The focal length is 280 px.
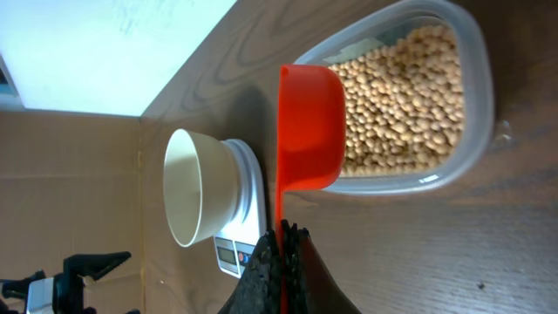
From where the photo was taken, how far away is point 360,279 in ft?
0.927

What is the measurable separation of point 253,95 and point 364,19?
0.267 m

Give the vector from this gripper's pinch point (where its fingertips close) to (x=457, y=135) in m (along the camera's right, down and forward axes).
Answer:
(0.107, -0.046, 0.070)

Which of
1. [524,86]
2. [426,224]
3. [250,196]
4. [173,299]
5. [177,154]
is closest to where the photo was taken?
[524,86]

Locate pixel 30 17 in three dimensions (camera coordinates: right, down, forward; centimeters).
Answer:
(-42.8, -24.0, 48.8)

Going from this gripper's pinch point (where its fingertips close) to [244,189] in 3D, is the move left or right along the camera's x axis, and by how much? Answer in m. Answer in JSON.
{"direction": "left", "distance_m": 0.044}

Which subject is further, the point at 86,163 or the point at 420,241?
the point at 86,163

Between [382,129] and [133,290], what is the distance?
1166 mm

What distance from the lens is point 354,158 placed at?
0.228 metres

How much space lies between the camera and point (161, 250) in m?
0.860

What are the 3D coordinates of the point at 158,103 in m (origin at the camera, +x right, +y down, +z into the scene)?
(-0.370, -0.163, 0.885)

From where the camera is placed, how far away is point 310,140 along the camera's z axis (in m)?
0.099

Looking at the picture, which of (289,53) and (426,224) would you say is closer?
(426,224)

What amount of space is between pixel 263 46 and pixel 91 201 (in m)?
0.930

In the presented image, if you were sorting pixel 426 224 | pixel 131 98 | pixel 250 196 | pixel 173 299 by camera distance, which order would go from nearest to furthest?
pixel 426 224 < pixel 250 196 < pixel 173 299 < pixel 131 98

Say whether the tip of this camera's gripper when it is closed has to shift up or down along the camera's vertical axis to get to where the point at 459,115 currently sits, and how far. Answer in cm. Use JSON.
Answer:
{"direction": "up", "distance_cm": 5.9}

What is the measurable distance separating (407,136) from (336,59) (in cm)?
8.5

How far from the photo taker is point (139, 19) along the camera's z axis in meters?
0.512

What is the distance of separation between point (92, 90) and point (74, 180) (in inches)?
14.23

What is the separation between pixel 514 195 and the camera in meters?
0.185

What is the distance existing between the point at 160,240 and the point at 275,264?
2.951ft

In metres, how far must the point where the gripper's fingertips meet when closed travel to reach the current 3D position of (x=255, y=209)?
0.306

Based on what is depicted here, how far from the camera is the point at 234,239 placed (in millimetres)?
450

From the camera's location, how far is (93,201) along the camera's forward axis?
1.010 meters

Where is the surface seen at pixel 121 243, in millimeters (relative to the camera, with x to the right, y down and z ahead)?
(-575, 329, 1044)

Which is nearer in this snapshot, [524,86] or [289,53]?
[524,86]

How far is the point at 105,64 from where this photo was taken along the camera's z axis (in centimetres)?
67.6
